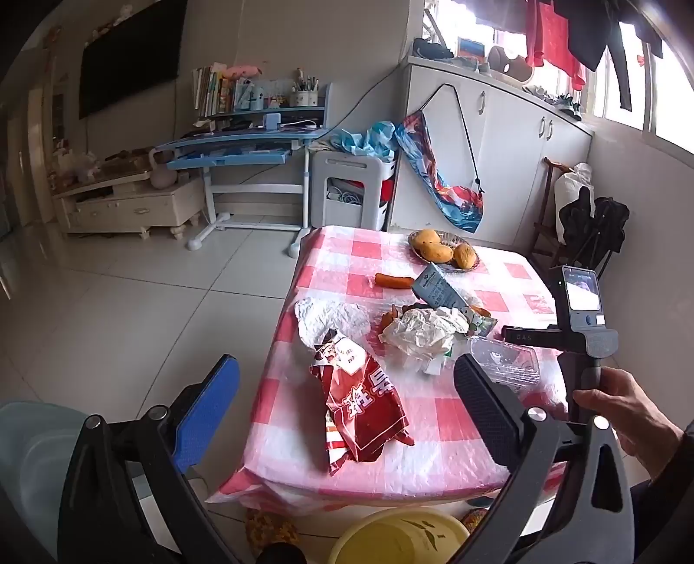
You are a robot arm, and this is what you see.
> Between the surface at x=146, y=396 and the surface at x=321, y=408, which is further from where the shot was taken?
The surface at x=146, y=396 is more distant.
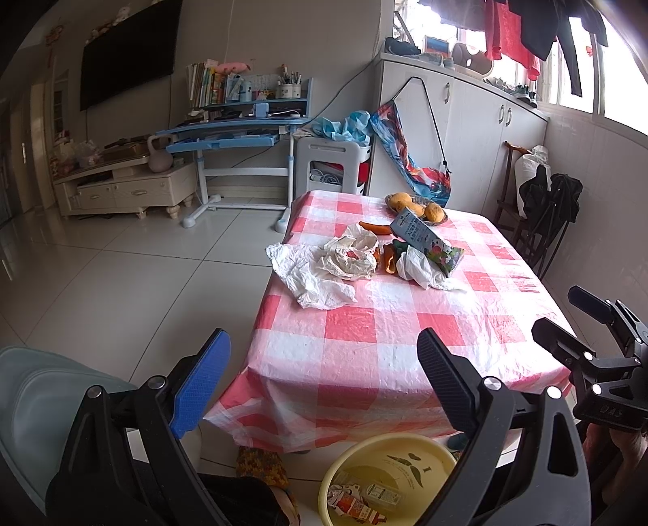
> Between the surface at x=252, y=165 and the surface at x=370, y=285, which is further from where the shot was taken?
The surface at x=252, y=165 is more distant.
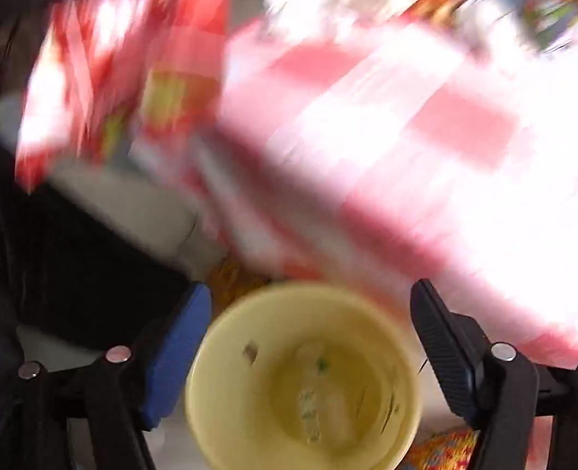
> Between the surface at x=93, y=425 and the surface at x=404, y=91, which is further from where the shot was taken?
The surface at x=404, y=91 is more distant.
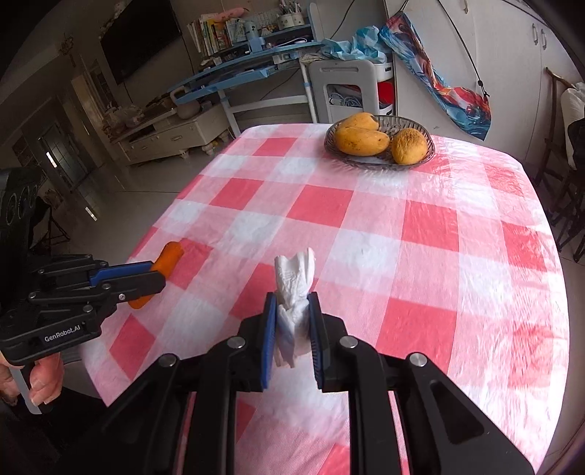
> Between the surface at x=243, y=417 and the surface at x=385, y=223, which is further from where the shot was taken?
The surface at x=385, y=223 is more distant.
